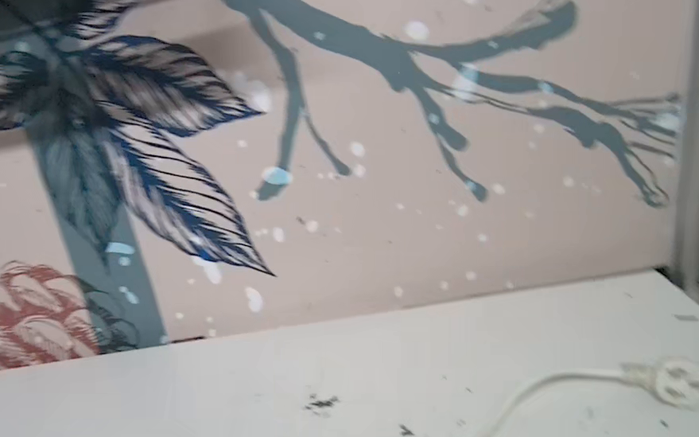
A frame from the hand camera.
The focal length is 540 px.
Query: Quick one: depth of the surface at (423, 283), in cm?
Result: 60.3 cm.
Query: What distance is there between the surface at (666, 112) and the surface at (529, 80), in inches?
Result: 5.3 in.
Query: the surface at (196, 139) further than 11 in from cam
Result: Yes.
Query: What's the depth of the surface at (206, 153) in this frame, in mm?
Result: 563 mm.
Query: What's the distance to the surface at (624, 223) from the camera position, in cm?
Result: 58.9 cm.
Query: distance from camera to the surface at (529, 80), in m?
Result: 0.552 m.
